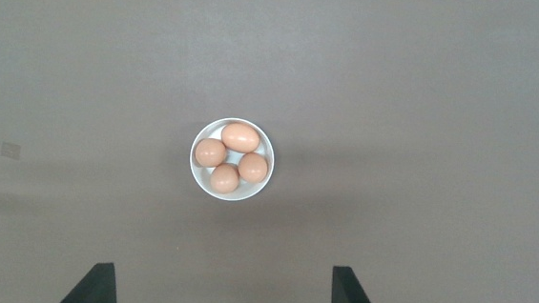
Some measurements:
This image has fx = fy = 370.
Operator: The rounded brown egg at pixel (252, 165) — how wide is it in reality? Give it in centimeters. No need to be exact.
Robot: 4 centimeters
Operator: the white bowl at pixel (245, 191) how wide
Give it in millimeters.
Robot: 121 millimeters
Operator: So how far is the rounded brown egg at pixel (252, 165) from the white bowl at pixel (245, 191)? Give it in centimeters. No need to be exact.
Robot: 4 centimeters
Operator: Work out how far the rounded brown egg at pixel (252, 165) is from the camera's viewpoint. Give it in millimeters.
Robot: 525 millimeters
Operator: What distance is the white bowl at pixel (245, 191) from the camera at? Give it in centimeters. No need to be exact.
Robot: 54 centimeters
